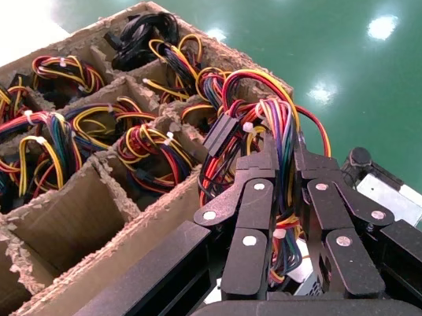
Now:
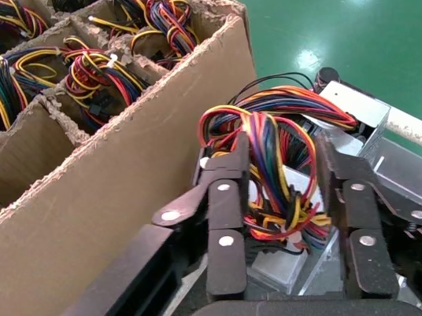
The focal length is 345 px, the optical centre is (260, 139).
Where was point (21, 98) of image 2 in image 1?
[77, 161]
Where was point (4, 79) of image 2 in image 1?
[65, 144]
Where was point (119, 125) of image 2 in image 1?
[169, 204]
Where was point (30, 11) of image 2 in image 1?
[91, 69]
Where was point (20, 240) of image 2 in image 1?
[66, 312]
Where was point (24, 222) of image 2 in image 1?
[73, 296]
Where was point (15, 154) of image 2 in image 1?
[62, 211]
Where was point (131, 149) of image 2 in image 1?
[175, 225]
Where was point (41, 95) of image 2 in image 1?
[94, 157]
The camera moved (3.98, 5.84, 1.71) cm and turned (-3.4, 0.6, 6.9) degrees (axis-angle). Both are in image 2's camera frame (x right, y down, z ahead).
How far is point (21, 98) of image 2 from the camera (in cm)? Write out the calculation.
In image 1: (77, 161)
Lens distortion: small
Corrected for the turn = (77, 161) rotated by (3.4, -0.6, -6.9) degrees = (76, 163)
Shift in y = 163 - 98 = 65 px
Pixels from centre = 163 - 139 = 24 px
Depth = (focal length * move down - pixels from centre * move ahead) / shift = (345 * 5.84 - 24 * 1.71) / 65 = (2014.8 - 41.04) / 65 = 1973.76 / 65 = 30.4 cm
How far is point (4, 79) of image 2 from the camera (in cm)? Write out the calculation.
In image 1: (65, 144)
Lens distortion: small
Corrected for the turn = (65, 144) rotated by (3.4, -0.6, -6.9) degrees = (61, 147)
Shift in y = 147 - 79 = 68 px
Pixels from centre = 147 - 139 = 8 px
Depth = (focal length * move down - pixels from centre * move ahead) / shift = (345 * 5.84 - 8 * 1.71) / 68 = (2014.8 - 13.68) / 68 = 2001.12 / 68 = 29.4 cm
